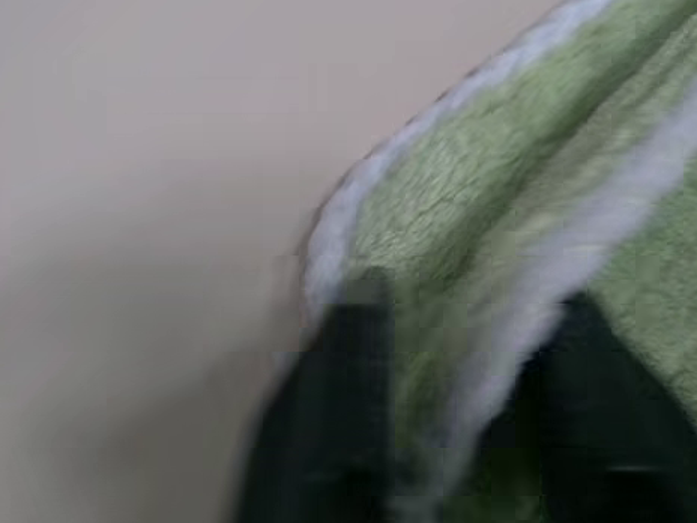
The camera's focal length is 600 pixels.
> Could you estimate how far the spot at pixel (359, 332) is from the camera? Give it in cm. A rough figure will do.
7
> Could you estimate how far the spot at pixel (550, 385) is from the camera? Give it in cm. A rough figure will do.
6
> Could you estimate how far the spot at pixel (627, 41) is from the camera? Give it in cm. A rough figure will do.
11
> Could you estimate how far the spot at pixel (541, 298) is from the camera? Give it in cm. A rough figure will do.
7
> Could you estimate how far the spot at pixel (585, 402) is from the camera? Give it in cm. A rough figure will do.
6
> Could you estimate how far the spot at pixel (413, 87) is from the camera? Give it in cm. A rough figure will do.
12
